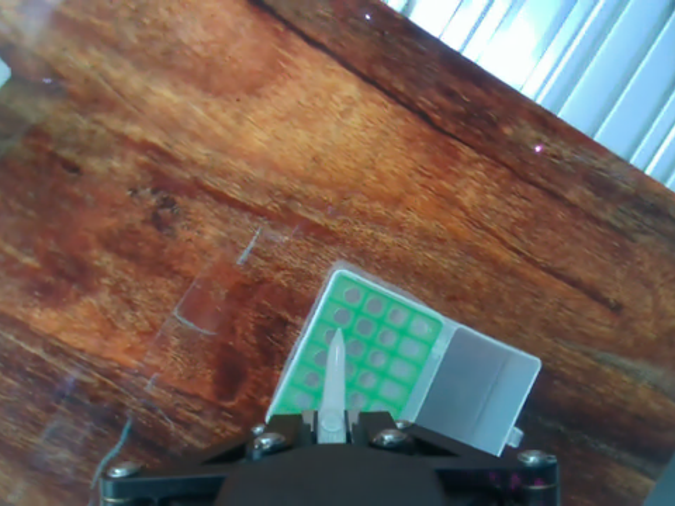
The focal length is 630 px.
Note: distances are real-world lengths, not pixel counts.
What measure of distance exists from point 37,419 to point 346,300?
1.097 ft

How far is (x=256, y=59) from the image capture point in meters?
0.564

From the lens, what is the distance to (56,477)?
23.27 inches

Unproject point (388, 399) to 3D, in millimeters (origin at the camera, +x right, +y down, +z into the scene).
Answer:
(37, 105, 454)

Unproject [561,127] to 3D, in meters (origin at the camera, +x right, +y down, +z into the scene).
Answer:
(0.203, -0.114, 0.575)

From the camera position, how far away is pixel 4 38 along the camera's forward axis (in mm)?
558

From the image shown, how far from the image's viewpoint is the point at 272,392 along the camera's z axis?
0.590 meters

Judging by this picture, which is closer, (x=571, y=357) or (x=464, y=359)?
(x=464, y=359)

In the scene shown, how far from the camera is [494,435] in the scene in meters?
0.514

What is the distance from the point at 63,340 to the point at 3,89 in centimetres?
22.9

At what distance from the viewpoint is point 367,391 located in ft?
1.490

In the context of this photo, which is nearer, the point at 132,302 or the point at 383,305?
the point at 383,305

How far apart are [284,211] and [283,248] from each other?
1.31 inches

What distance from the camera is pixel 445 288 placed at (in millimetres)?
585

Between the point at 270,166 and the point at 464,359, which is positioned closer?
the point at 464,359

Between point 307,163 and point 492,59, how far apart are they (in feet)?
0.629

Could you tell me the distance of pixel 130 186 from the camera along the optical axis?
57.1 cm
